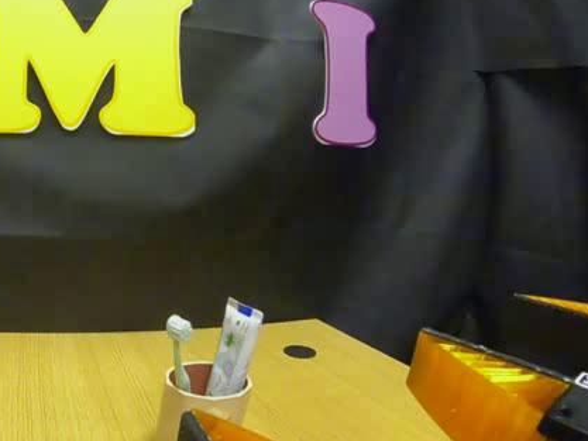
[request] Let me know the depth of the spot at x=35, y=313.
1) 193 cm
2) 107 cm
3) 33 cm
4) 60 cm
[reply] 4) 60 cm
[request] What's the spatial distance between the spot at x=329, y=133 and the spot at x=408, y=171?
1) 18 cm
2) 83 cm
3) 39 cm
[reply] 1) 18 cm
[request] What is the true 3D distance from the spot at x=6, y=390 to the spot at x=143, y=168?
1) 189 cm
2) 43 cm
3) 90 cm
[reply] 2) 43 cm
